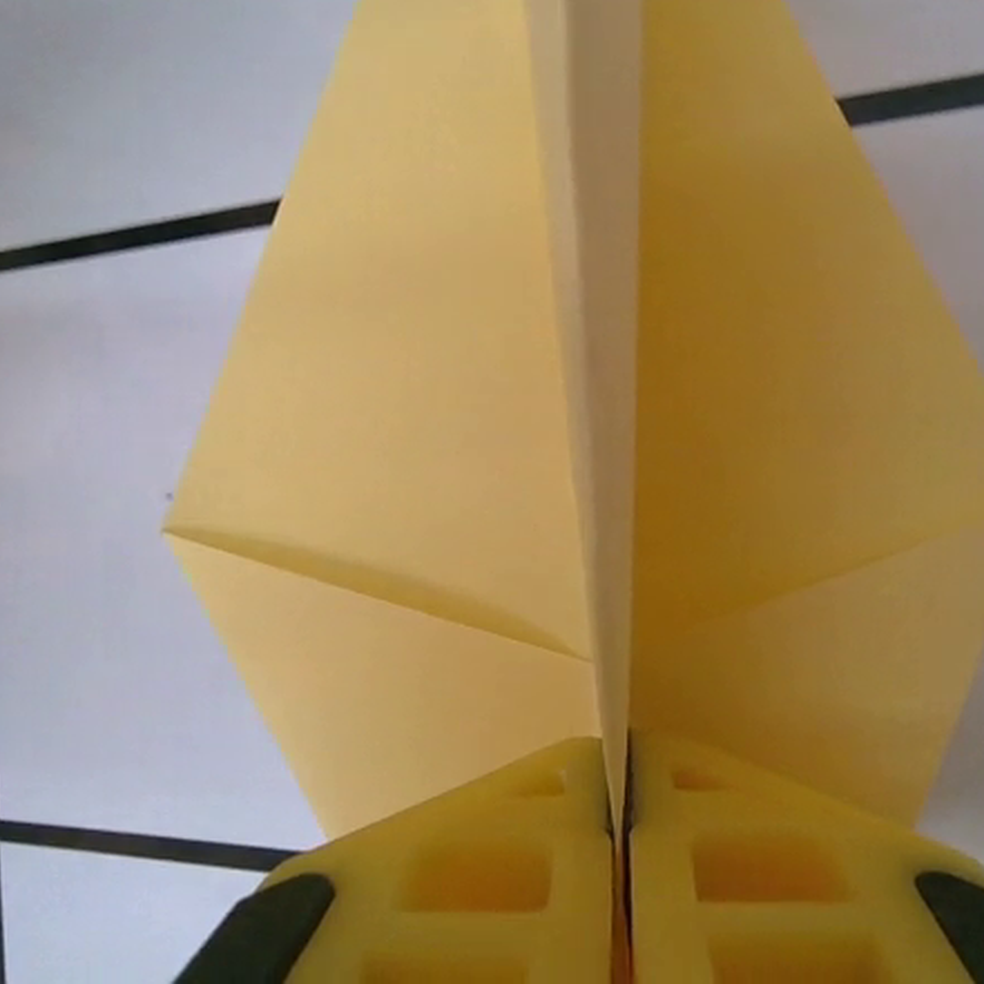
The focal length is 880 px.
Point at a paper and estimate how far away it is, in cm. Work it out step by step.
Position in the image: (574, 427)
Edge pixels: (222, 377), (971, 357)
Size in pixels = √((971 − 222)² + (377 − 357)²) = 749 px
Physical size ≈ 10.4 cm
Depth = focal length × physical size ÷ size in pixels = 880 × 10.4 ÷ 749 = 12.2 cm
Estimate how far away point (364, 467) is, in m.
0.123
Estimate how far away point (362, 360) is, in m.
0.124
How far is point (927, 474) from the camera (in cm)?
10.4
